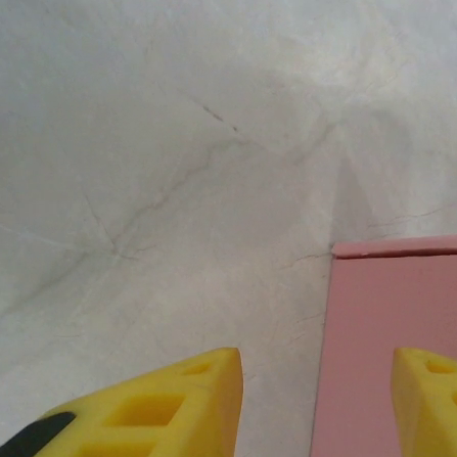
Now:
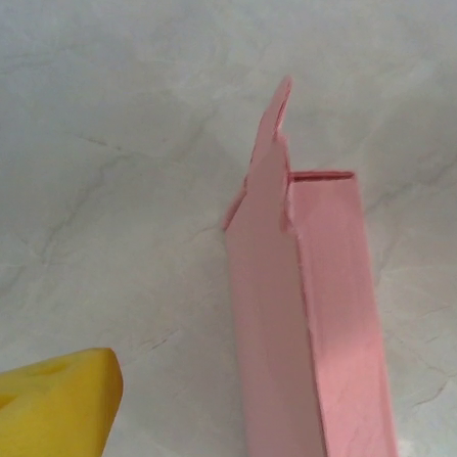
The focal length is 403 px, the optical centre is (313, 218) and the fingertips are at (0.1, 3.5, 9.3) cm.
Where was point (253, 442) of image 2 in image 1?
out of view
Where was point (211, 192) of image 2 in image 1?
[323, 214]
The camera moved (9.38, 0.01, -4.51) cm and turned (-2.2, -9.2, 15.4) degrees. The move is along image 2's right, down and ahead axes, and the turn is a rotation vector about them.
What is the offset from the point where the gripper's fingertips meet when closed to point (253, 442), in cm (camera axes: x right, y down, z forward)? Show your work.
Match in image 1: out of view, so can't triangulate
Depth ≈ 21.0 cm
Right of the camera = (x − centre x) × depth ÷ focal length = (253 − 313) × 21.0 ÷ 403 = -3.1 cm
Down from the camera = (y − centre y) × depth ÷ focal length = (442 − 218) × 21.0 ÷ 403 = 11.7 cm
From the fingertips = (right, down, depth) − fingertips = (-3.1, 11.7, 21.0) − (0.1, 3.5, 9.3) = (-3.2, 8.2, 11.7) cm
Between the fingers? no
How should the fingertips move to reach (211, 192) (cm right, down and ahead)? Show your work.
Match in image 1: (323, 214)
Lens distortion: small
With the camera's turn undone = (323, 214) rotated by (2.2, 9.2, -15.4) degrees = (384, 187)
Disparity in x = 384 − 211 = 173 px
Pixels from centre = 384 − 313 = 71 px
Depth = (focal length × move right − pixels from centre × move ahead) ÷ disparity = (403 × 9.38 − 71 × (-4.51)) ÷ 173 = (3780.14 − (-320.21)) ÷ 173 = 4100.35 ÷ 173 = 23.7 cm
Right of the camera = (x − centre x) × depth ÷ focal length = (211 − 313) × 23.7 ÷ 403 = -6.0 cm
Down from the camera = (y − centre y) × depth ÷ focal length = (192 − 218) × 23.7 ÷ 403 = -1.5 cm
From the fingertips = (right, down, depth) − fingertips = (-6.0, -1.5, 23.7) − (0.1, 3.5, 9.3) = (-6.1, -5.0, 14.4) cm
Between the fingers? no
